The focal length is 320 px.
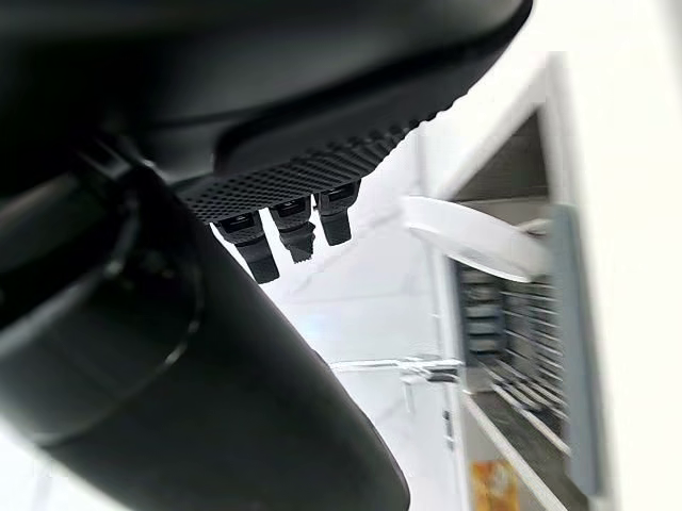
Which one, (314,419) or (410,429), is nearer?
(314,419)

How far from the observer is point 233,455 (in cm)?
5.8

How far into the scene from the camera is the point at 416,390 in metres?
0.67

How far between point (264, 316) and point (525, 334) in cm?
50.3

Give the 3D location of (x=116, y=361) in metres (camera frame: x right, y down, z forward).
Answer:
(-0.032, 0.014, 0.046)

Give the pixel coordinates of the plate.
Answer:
[473,240]

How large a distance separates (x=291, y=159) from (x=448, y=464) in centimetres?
74.9

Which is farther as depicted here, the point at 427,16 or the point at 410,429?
the point at 410,429

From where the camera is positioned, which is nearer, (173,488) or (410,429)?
(173,488)

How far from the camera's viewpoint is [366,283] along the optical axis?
70.4 centimetres

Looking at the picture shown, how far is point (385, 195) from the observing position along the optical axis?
27.59 inches

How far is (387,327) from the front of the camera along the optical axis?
68.7 cm

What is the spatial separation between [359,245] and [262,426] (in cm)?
65.8

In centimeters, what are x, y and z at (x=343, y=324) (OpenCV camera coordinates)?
(0.6, 13.0, 71.4)

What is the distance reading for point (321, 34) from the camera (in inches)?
1.80

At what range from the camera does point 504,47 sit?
0.197 feet

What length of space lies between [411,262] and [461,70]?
633 millimetres

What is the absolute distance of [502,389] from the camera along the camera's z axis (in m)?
0.48
